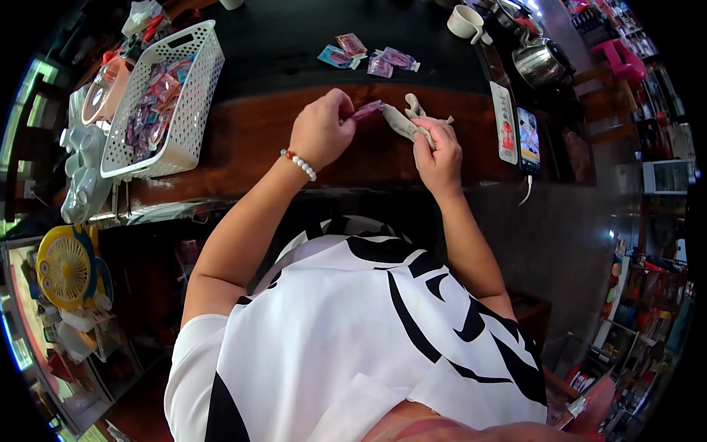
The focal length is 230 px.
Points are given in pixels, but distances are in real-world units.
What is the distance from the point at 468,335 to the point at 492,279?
16.5cm

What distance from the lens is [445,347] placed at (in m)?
0.185

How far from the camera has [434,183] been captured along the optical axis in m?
0.331

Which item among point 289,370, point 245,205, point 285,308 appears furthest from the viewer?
point 245,205

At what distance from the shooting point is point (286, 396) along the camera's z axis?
13.1 centimetres

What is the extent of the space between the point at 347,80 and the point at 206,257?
0.375 m

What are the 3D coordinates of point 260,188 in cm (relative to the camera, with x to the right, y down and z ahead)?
(-11.4, -4.1, 27.0)

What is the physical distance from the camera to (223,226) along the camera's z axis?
255 mm

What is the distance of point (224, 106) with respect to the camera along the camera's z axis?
381mm

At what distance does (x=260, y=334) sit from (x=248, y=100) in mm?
415

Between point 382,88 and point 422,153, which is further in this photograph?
point 382,88

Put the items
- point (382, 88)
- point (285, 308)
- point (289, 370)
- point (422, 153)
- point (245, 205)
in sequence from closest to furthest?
1. point (289, 370)
2. point (285, 308)
3. point (245, 205)
4. point (422, 153)
5. point (382, 88)

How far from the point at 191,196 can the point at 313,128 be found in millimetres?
266

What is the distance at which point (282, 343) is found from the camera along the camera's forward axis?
0.171m

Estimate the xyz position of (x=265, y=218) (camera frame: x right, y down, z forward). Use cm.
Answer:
(-10.6, -0.4, 26.5)

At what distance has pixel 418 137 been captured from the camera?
333 millimetres

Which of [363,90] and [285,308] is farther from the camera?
[363,90]

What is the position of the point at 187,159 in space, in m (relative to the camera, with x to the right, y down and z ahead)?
(-0.265, -0.102, 0.293)

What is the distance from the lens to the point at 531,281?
3.955ft

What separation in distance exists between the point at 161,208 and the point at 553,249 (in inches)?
78.85

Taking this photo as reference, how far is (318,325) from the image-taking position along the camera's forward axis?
0.188 meters

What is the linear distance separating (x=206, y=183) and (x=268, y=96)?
0.200 meters

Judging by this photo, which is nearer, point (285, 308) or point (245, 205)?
point (285, 308)
